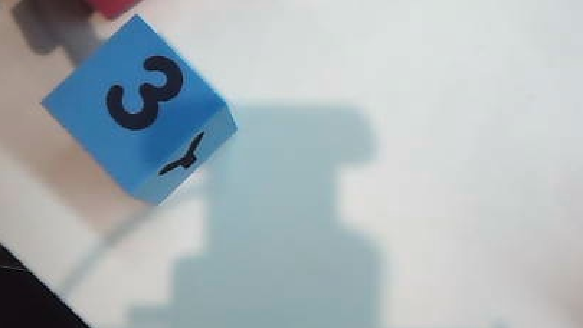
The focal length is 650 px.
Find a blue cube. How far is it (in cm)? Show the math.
Pixel: (136, 105)
Edges: (95, 157), (191, 66)
Size in pixels = sqrt((191 - 95)**2 + (157 - 66)**2) = 132 px
Actual size ~ 4.9 cm
Distance = focal length * actual size / size in pixels = 650 * 4.9 / 132 = 24.1 cm
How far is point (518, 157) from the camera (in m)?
0.285
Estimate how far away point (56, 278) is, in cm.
28.8
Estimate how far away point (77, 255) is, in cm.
28.9
